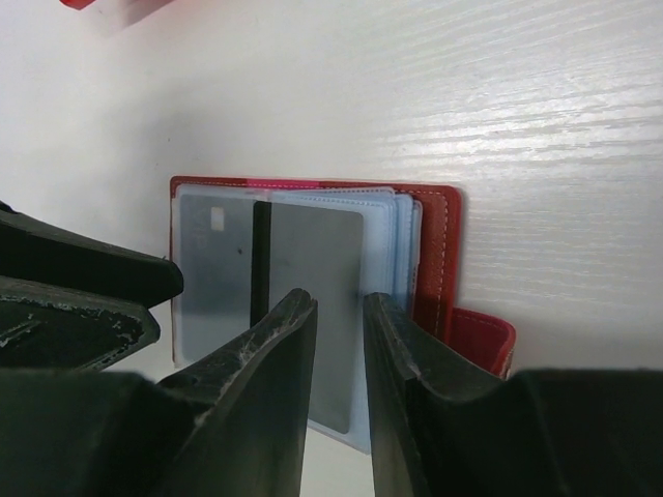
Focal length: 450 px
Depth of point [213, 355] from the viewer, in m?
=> 0.090 m.
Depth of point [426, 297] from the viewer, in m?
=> 0.154 m.
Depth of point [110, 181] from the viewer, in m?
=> 0.285 m.
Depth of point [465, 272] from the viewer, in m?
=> 0.149 m.
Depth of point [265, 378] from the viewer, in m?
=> 0.077 m.
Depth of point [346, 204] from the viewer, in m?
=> 0.162 m.
